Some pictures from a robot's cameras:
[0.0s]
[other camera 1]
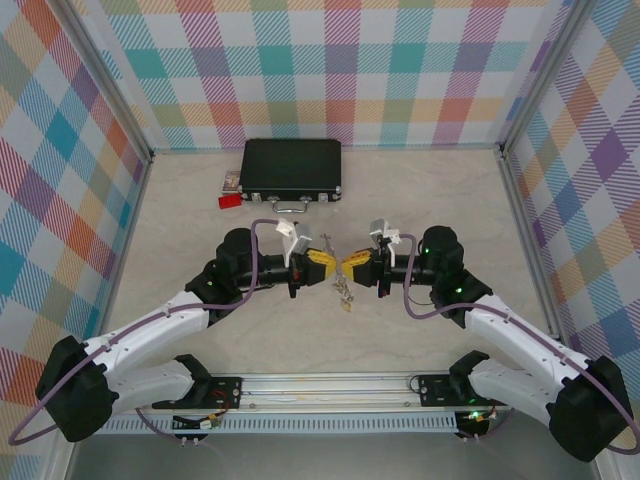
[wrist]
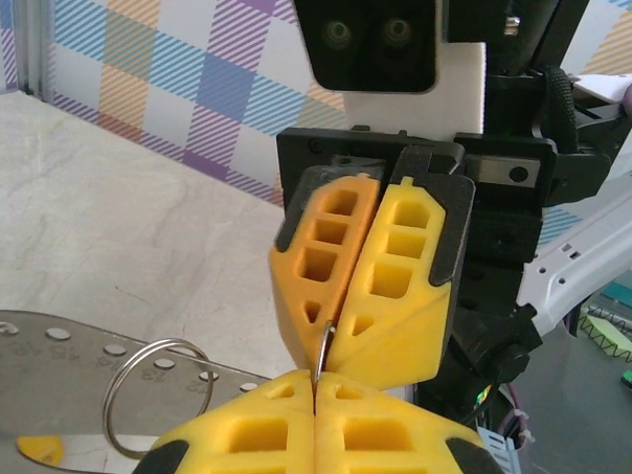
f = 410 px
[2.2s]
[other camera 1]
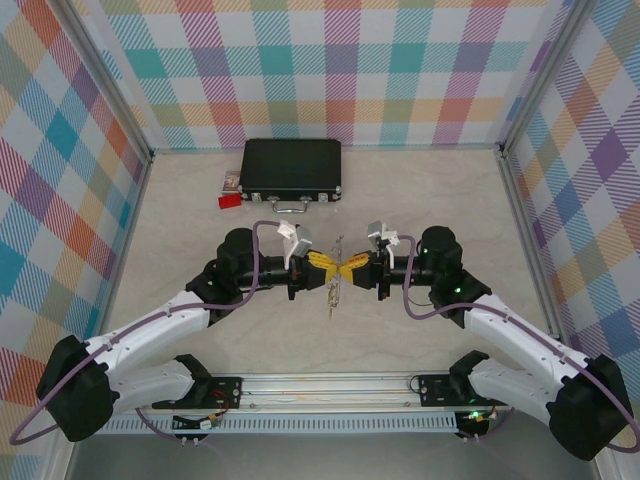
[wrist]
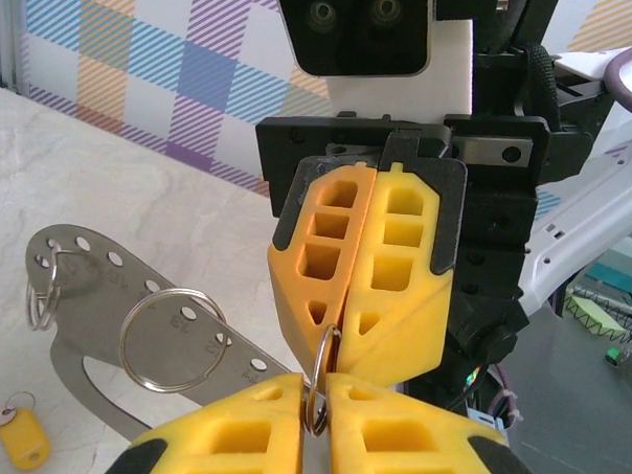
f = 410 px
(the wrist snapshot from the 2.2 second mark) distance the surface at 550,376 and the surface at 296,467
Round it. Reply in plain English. It comes to 61 centimeters.
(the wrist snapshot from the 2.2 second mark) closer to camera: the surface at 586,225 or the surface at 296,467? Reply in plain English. The nearer one is the surface at 296,467.
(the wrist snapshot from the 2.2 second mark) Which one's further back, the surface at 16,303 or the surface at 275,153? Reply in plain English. The surface at 16,303 is the farther one.
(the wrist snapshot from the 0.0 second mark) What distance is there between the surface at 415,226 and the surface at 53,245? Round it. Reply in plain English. ~44 centimeters
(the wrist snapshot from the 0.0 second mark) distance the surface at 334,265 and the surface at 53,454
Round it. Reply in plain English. It comes to 29 centimeters.
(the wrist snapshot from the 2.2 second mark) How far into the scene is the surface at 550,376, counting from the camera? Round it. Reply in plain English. Its depth is about 55 centimeters.
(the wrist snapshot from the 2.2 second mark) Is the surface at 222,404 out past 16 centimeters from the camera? No.
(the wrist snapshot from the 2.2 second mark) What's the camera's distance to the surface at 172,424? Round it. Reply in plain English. That's 7 centimeters.
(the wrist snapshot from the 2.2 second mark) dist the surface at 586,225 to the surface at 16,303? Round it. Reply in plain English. Approximately 51 centimeters.
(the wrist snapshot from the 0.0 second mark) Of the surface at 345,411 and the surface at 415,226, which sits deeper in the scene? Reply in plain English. The surface at 415,226, it's more distant.
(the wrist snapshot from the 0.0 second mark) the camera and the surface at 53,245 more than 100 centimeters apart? No.
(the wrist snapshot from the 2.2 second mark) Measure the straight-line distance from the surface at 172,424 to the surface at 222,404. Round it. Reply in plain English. My estimate is 1 centimeter.
